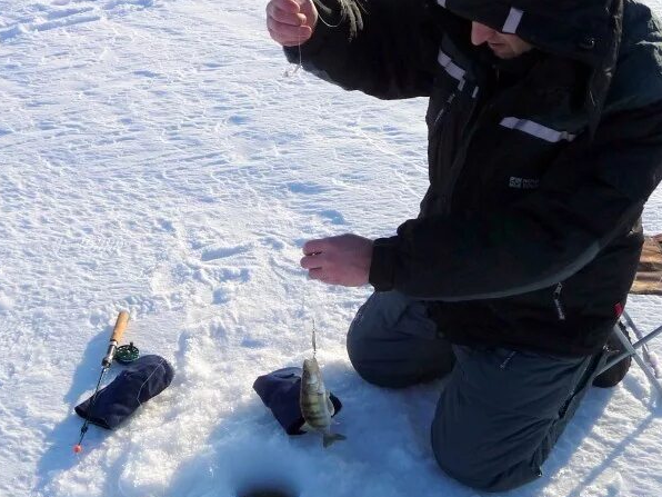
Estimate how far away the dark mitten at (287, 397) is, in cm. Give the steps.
Endpoints: (260, 375), (304, 433)
Actual size ≈ 27.3 cm
Size in the image = √((304 - 260)² + (433 - 375)²) = 73 px
Focal length ≈ 780 px
Distance from the camera = focal length · actual size / size in the image = 780 · 27.3 / 73 = 291.7 cm
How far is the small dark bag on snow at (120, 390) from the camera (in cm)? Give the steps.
Endpoints: (89, 422), (167, 360)
Actual size ≈ 37.9 cm
Size in the image = √((167 - 89)² + (422 - 360)²) = 100 px
Distance from the camera = focal length · actual size / size in the image = 780 · 37.9 / 100 = 295.6 cm
